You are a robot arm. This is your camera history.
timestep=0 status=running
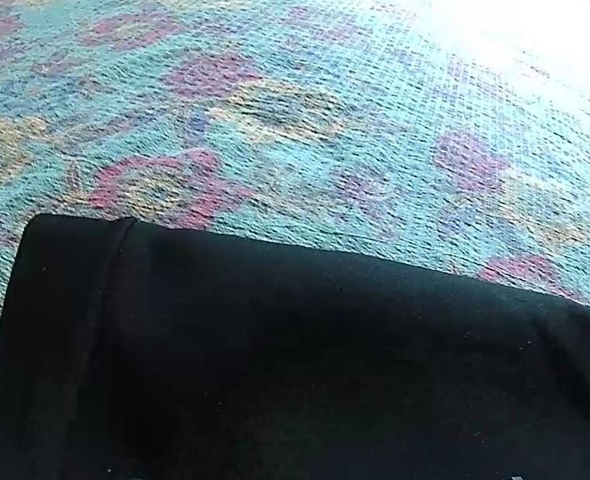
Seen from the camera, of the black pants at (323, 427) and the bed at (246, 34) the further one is the bed.
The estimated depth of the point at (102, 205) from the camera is 0.209 meters.
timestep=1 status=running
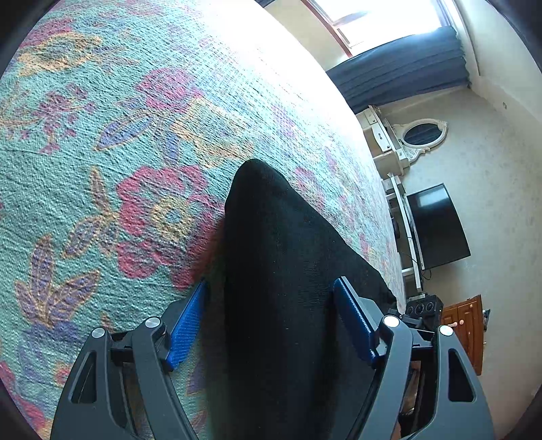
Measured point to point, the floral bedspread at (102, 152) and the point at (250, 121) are 0.152 meters apart.
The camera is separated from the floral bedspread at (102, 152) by 0.074 meters.
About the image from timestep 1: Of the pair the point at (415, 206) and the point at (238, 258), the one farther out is the point at (415, 206).
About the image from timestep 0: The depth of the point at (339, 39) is 0.379 meters.
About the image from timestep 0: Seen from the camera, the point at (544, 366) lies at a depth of 0.172 meters.
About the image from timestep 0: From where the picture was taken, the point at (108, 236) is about 0.171 meters away.
